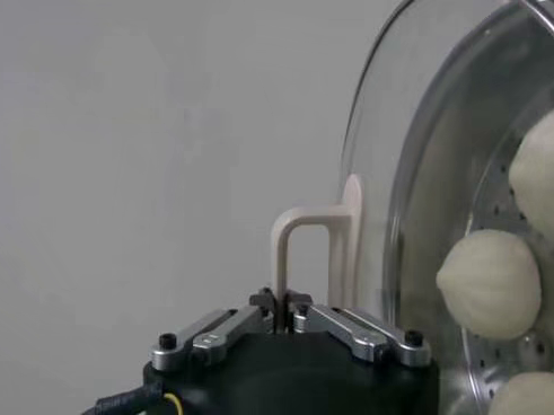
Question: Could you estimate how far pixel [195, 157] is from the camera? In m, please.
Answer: 0.514 m

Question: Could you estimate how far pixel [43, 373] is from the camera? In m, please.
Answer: 0.535 m

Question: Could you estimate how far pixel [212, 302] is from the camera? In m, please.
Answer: 0.526 m

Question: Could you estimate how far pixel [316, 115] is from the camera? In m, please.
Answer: 0.516 m

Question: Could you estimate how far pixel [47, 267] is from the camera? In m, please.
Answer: 0.526 m

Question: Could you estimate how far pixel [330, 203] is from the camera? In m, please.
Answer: 0.521 m

